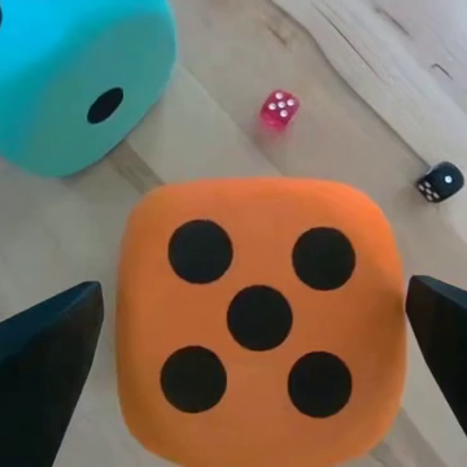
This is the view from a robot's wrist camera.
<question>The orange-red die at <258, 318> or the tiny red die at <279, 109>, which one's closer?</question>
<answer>orange-red die</answer>
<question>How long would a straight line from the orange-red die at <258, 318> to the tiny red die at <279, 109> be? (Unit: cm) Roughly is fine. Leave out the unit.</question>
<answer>11</answer>
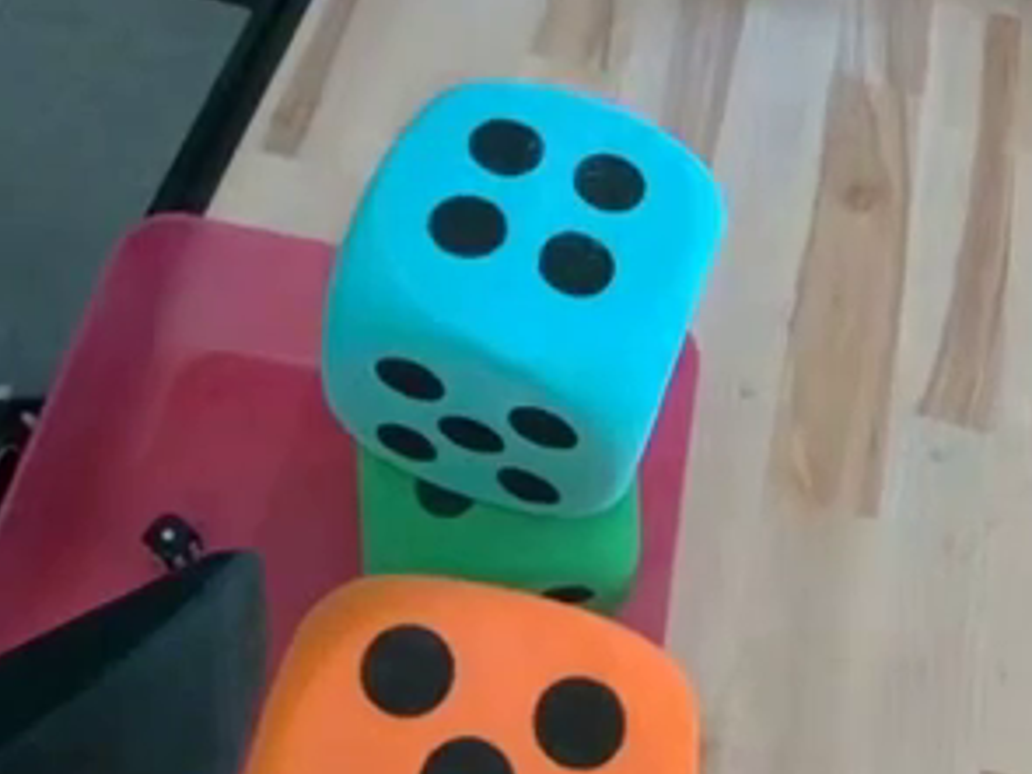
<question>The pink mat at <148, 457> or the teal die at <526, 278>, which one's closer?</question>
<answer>teal die</answer>
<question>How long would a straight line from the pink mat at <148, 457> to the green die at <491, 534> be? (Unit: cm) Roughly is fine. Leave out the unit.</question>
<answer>14</answer>
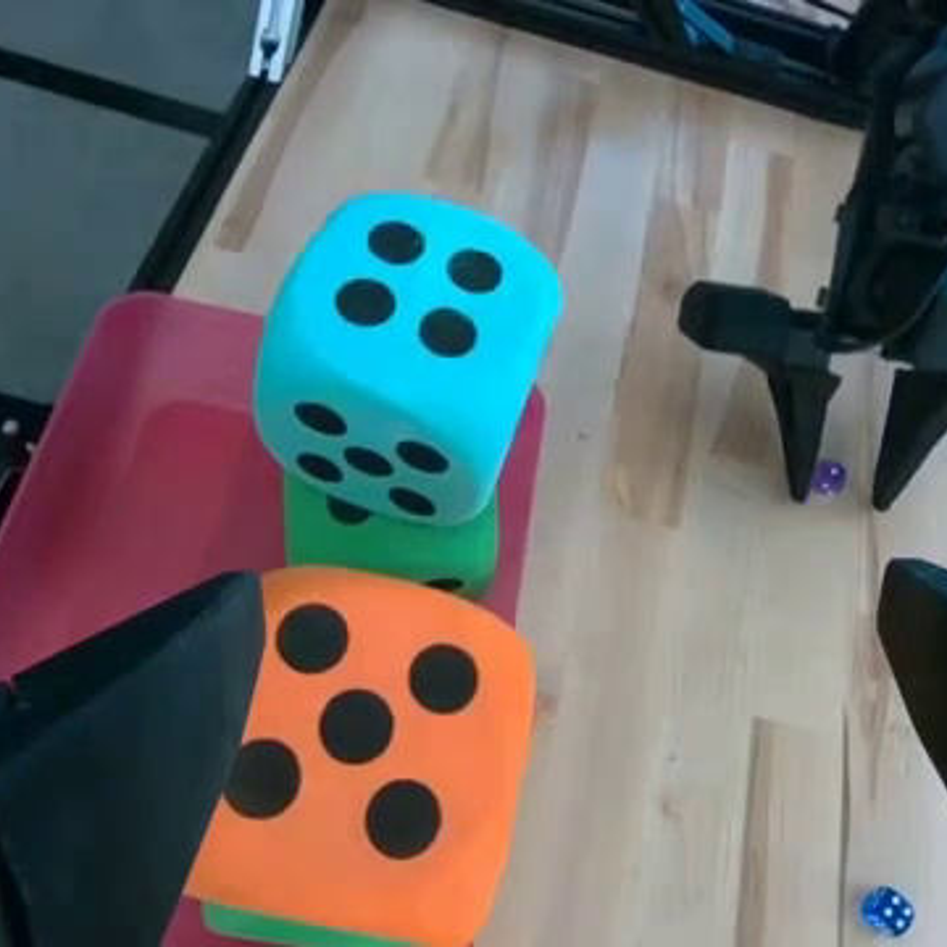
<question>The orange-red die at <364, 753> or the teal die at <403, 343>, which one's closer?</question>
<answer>orange-red die</answer>
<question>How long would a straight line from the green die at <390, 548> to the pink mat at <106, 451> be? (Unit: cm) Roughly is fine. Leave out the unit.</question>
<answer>15</answer>
